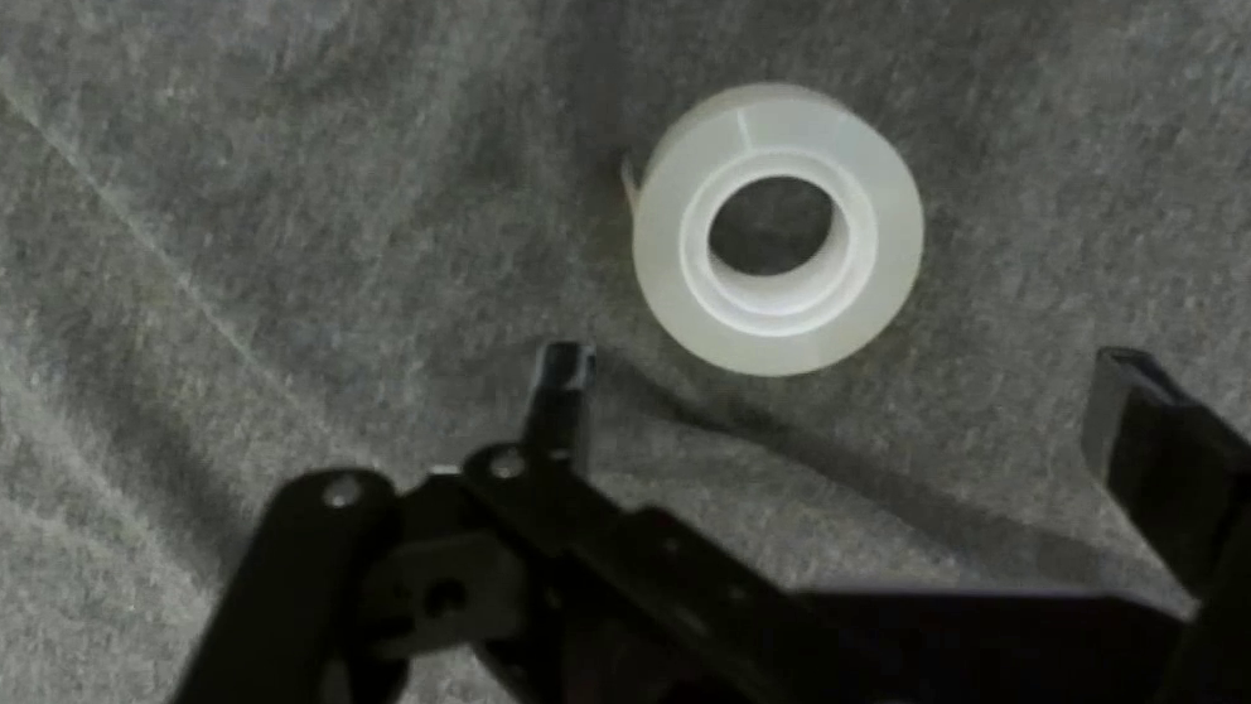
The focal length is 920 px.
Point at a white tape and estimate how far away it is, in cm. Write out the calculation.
Pixel: (785, 351)
Edge pixels: (678, 120), (867, 342)
Apparent size = sqrt((867 - 678)^2 + (342 - 120)^2) = 292 px
Real size: about 5.7 cm
Depth = focal length * real size / apparent size = 920 * 5.7 / 292 = 18.0 cm
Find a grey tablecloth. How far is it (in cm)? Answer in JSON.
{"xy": [1194, 136], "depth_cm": 18.2}
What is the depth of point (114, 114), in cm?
18.3
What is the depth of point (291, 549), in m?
0.097
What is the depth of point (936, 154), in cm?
18.4
